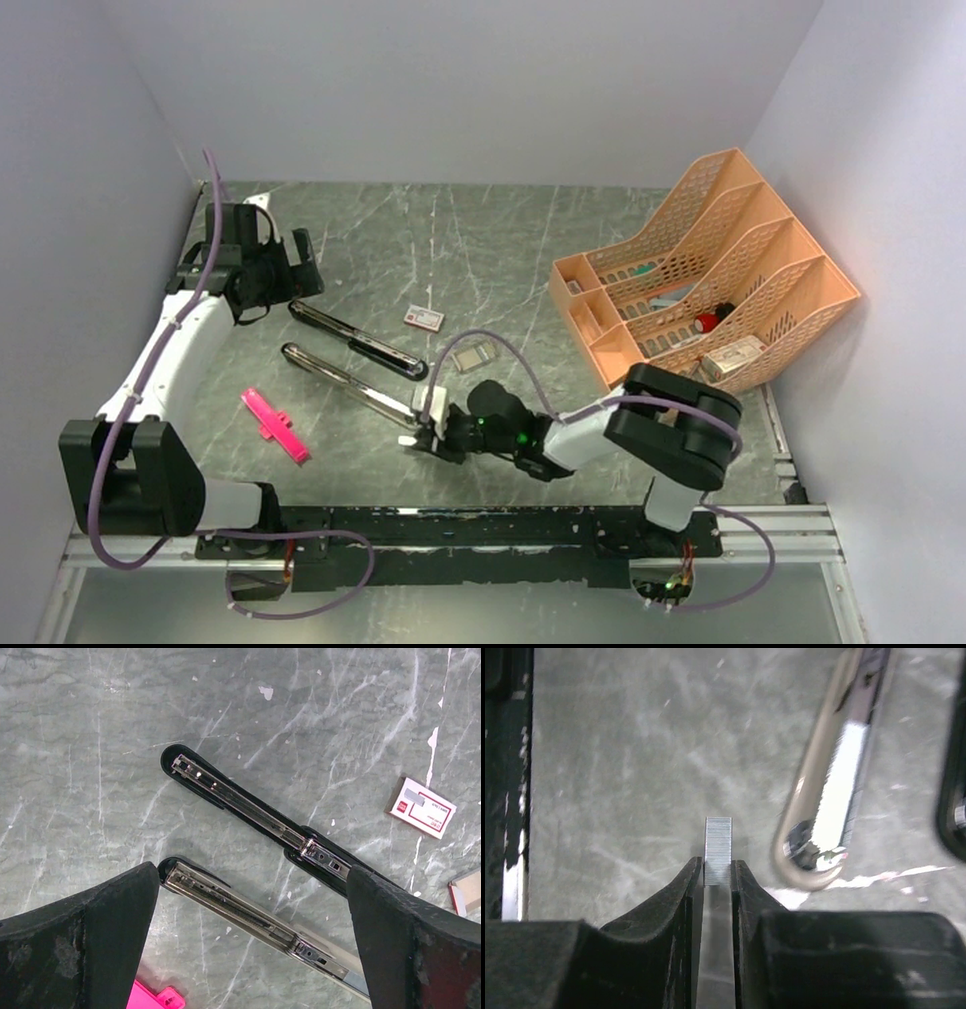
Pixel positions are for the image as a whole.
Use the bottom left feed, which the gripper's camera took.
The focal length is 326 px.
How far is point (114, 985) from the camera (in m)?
0.107
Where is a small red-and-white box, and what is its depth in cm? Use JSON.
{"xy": [421, 806], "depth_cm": 32.5}
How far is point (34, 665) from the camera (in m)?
0.250
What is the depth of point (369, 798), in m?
0.324
